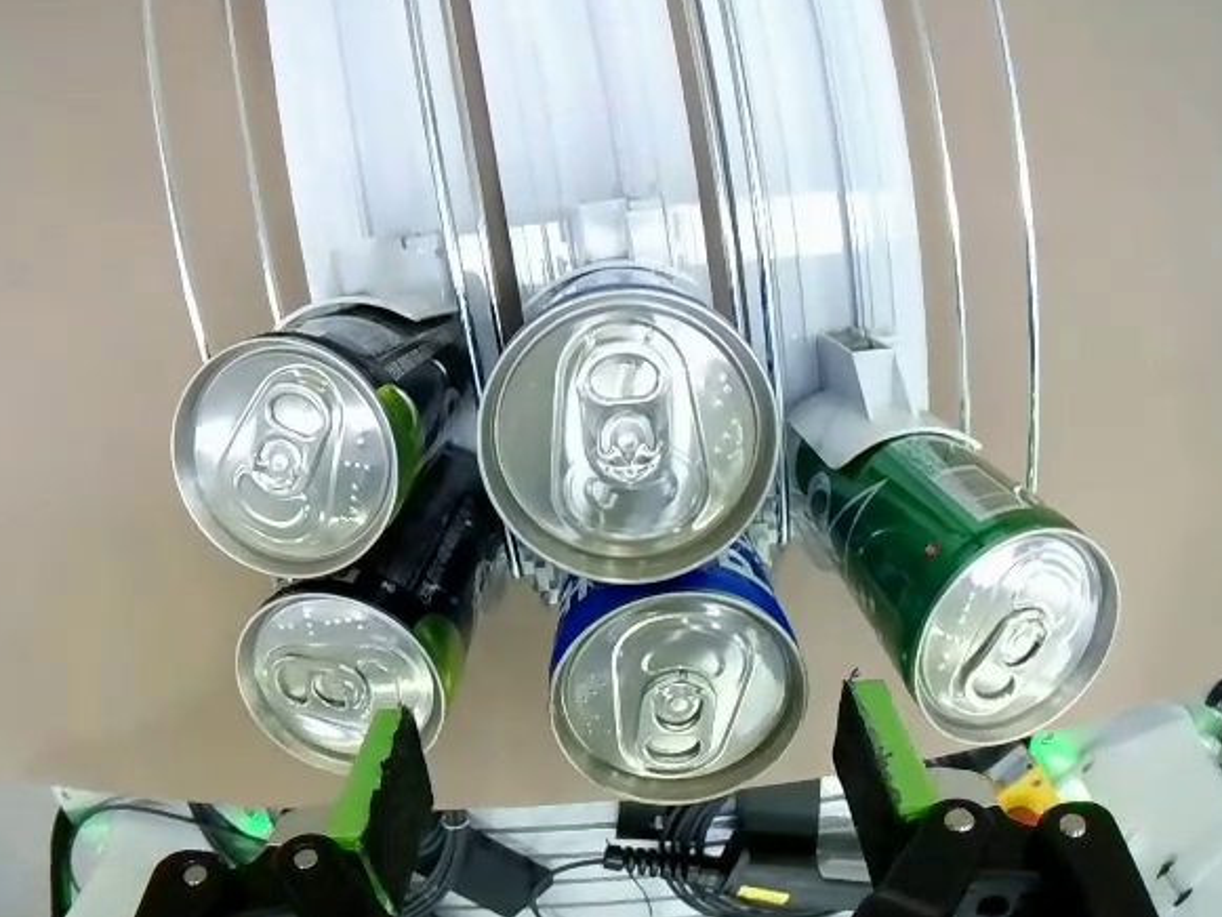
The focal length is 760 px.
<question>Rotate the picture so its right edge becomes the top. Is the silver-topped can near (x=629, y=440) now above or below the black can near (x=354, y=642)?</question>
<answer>Above.</answer>
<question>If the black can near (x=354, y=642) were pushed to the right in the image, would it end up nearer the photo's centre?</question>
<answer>Yes.</answer>
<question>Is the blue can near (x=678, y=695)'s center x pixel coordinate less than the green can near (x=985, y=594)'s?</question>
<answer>Yes.</answer>
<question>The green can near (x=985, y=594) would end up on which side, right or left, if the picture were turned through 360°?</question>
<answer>Right.</answer>
